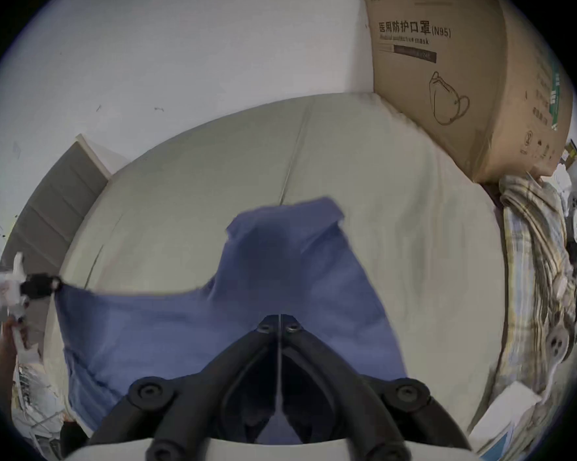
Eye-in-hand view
Q1. In this picture, how far from the camera is the point seen at (203, 326) in meters? Return JSON.
A1. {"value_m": 0.188}

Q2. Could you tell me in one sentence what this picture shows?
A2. A robot or hand-held gripper with dark jaws is over a pale surface where a bluish-purple piece of fabric is spread out, with a cardboard box and a plaid cloth off to the right and another gripper at the left edge.

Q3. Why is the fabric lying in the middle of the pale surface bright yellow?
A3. It isn't yellow; it's bluish-purple.

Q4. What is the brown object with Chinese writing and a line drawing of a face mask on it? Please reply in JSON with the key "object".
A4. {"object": "cardboard box"}

Q5. what depth is pixel (288, 383) at
Answer in meters. Return JSON.
A5. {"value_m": 0.069}

